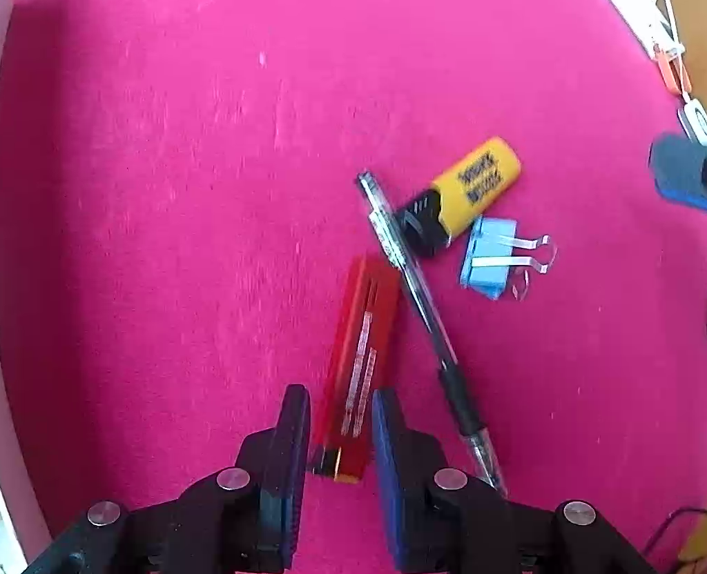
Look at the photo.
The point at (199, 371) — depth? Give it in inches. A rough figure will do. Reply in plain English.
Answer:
5 inches or so.
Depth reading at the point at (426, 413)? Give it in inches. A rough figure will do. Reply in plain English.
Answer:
6 inches.
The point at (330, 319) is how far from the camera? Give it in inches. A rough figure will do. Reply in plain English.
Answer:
Somewhere near 6 inches.
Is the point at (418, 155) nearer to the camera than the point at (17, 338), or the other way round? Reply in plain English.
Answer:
It looks like the point at (17, 338) is nearer.
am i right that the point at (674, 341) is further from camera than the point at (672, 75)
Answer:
no
